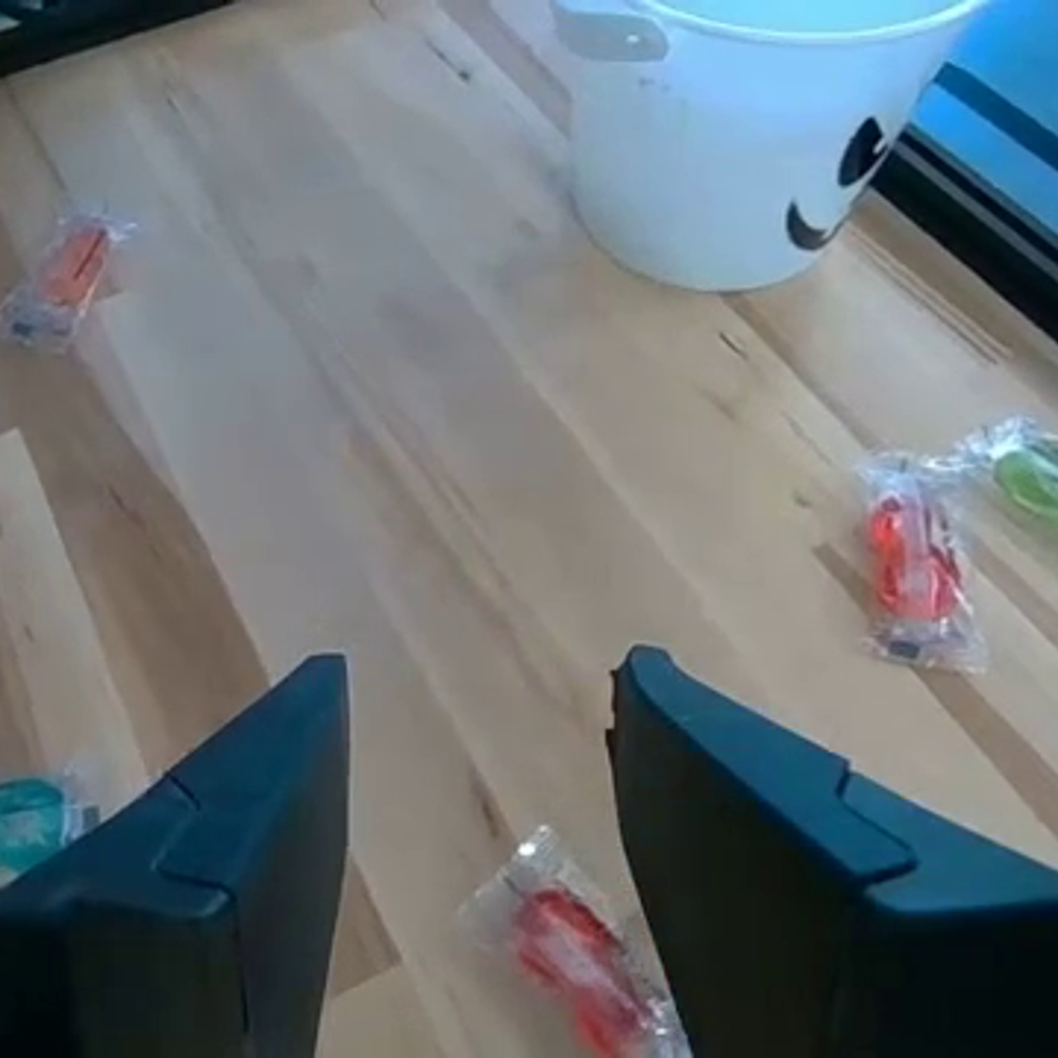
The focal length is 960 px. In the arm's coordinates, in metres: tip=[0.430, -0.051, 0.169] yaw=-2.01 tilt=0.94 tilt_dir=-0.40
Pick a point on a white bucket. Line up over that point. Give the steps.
White bucket: at (745, 98)
Going straight down, the gripper lands at: (477, 953)
Gap right in the image ≈ 0.092 m
Gap up in the image ≈ 0.229 m
Image right, in the arm's axes = (cos(yaw), sin(yaw)) = (cos(-2.01), sin(-2.01)) = (-0.425, -0.905)
Image up, in the arm's axes = (-sin(yaw), cos(yaw)) = (0.905, -0.425)
Move = gap right × image right + gap up × image up = 0.092 × (-0.425, -0.905) + 0.229 × (0.905, -0.425) = (0.168, -0.181) m
Goal = tip + move = (0.430, -0.051) + (0.168, -0.181) = (0.598, -0.232) m
Distance to move = √(0.168² + (-0.181)²) = 0.247 m
Already lined up (within 0.02 m)? 0.247 ≥ 0.02, so no
